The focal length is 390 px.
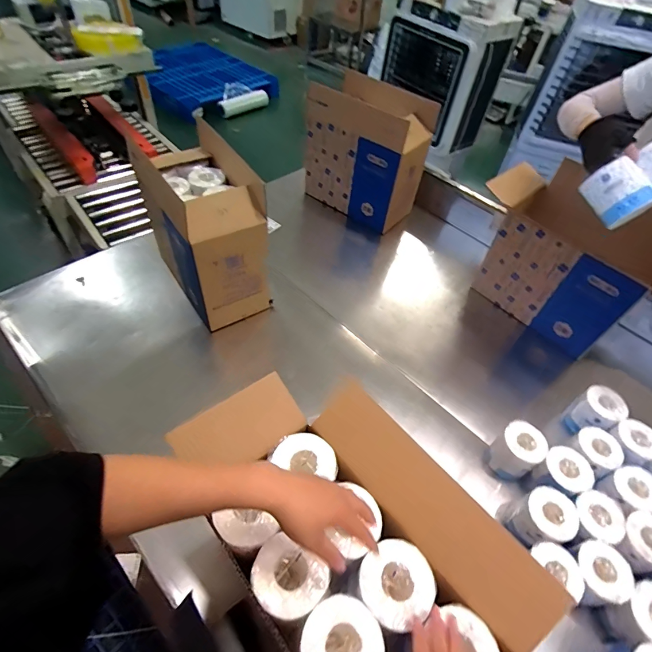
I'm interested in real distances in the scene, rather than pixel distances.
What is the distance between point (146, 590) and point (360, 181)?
4.469 ft

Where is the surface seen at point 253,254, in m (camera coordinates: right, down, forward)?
(-0.194, -0.191, 1.033)

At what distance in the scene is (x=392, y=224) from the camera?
1.54m

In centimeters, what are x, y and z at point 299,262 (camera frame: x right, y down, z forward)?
(-11.4, -27.2, 165.3)

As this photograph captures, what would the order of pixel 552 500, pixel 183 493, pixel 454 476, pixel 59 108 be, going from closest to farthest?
pixel 183 493 < pixel 552 500 < pixel 454 476 < pixel 59 108

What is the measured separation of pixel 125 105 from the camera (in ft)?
6.75

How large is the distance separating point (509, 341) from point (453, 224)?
0.79 m

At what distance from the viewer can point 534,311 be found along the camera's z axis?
4.066 ft

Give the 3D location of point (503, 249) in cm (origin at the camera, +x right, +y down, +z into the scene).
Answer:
(55.5, -23.9, 120.5)

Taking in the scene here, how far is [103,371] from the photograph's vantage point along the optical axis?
3.422ft

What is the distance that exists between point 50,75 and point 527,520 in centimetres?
242.3

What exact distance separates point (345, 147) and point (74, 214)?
1451mm

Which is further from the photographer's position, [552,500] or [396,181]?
[396,181]

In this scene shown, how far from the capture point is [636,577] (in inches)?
30.13

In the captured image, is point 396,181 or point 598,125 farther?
point 396,181

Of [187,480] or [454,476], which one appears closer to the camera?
[187,480]

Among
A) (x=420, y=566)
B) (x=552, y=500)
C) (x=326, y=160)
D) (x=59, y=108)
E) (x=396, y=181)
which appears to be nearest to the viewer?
(x=420, y=566)

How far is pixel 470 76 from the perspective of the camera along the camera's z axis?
7.862 feet

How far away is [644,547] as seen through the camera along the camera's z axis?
2.551 feet

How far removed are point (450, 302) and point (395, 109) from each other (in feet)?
2.50

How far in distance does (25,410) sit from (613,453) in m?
2.37

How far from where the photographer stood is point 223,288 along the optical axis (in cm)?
105.6

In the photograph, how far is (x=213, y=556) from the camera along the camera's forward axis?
0.82 metres
